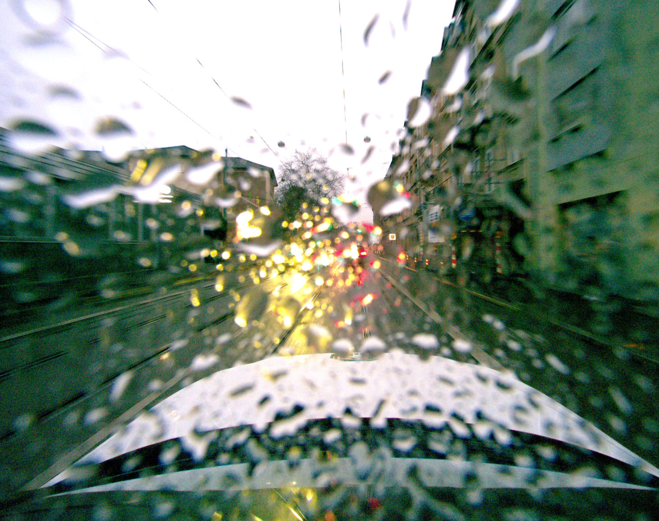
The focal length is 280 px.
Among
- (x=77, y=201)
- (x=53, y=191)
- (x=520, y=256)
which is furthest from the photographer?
(x=77, y=201)

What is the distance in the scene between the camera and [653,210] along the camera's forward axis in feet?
19.4

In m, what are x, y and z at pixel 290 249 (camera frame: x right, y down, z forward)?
(-2.60, -0.80, 19.79)

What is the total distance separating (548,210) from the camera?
30.8 ft

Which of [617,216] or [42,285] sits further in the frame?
[42,285]

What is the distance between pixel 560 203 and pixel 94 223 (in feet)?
67.9

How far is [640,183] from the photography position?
20.3ft

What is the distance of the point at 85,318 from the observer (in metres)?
6.74

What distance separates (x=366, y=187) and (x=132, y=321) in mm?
24235

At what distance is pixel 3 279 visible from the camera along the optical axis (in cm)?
1160

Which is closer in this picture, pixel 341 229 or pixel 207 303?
pixel 207 303

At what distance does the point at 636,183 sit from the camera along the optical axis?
20.6 feet

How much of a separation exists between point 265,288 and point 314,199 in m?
32.6

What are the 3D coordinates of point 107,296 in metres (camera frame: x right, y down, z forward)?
(-6.94, 1.09, 9.56)

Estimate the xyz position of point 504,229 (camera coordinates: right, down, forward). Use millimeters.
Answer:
(8091, -1419, 12427)

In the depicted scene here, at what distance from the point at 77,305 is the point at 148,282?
465cm

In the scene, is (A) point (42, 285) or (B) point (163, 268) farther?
(B) point (163, 268)

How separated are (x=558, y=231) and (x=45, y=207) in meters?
20.3

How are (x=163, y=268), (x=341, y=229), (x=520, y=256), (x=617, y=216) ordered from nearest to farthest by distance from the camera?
(x=617, y=216), (x=520, y=256), (x=163, y=268), (x=341, y=229)

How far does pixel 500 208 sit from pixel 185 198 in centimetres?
2200

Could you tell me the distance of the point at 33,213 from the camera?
1266cm

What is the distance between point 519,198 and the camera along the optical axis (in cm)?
1159

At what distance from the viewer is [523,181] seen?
35.2 feet
